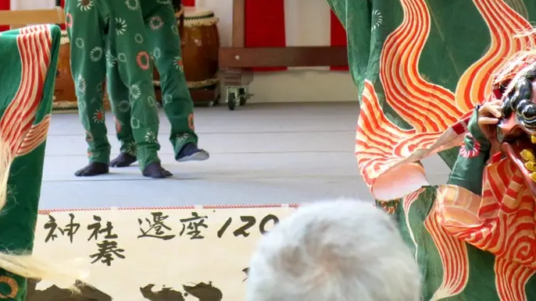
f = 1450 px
From the lens, the green sleeve @ <471, 158> is about 3.84 m away.
